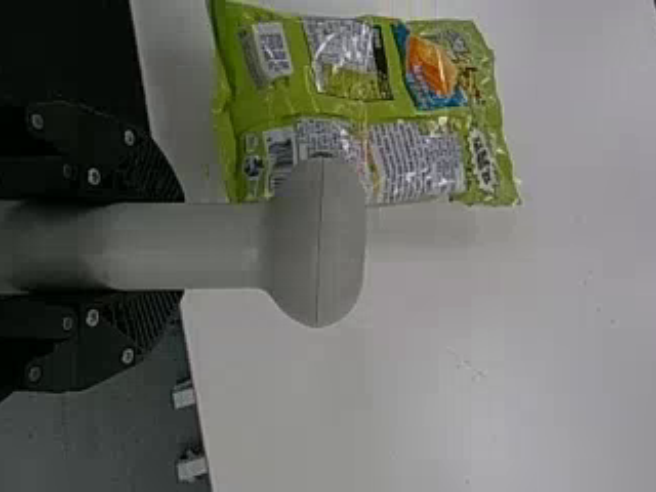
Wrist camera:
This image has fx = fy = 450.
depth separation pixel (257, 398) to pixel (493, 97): 7.2 centimeters
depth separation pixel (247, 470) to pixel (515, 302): 10.4 centimeters
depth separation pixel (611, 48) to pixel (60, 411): 36.9 centimeters
